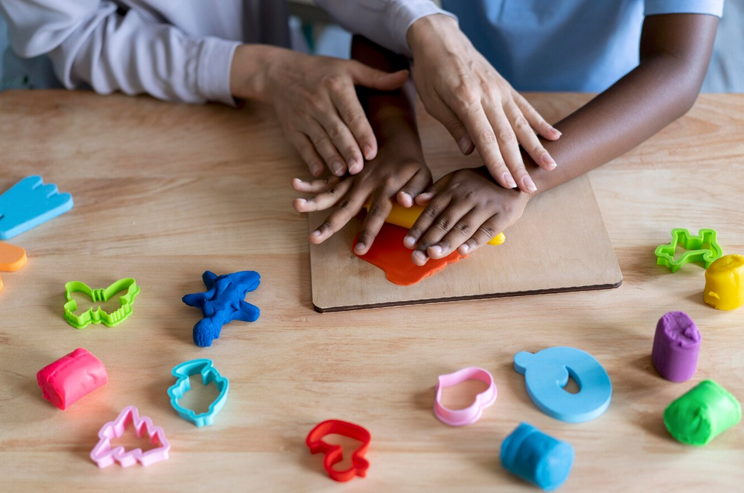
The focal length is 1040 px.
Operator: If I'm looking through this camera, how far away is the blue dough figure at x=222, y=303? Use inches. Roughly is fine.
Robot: Somewhere near 33 in.
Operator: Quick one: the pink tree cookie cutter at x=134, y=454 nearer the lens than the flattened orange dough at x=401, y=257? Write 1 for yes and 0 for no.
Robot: 1
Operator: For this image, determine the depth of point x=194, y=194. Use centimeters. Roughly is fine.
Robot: Approximately 96 cm.
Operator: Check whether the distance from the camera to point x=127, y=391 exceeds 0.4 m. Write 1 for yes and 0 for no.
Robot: 1
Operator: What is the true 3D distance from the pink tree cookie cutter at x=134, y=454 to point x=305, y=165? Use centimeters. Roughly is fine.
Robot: Close to 36 cm.
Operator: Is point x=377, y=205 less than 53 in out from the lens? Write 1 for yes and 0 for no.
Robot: 1
